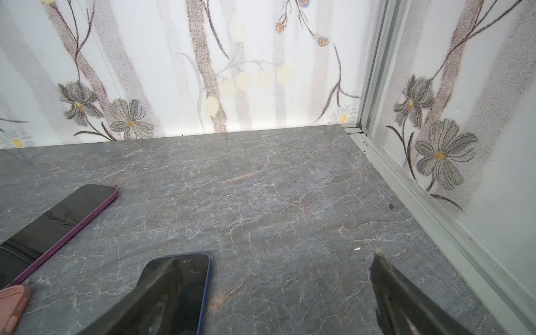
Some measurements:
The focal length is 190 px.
Prompt: Suppose the frame gets spun around a half turn. Would the black phone near (56, 227) then be to the right or left of the blue phone near (194, 263)? Return JSON.
Response: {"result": "right"}

Prompt: If a laser pointer's dot moved from the black phone near (56, 227) to the blue phone near (194, 263) on a screen displaying this picture, would it travel left or right? Return JSON.
Response: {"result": "right"}

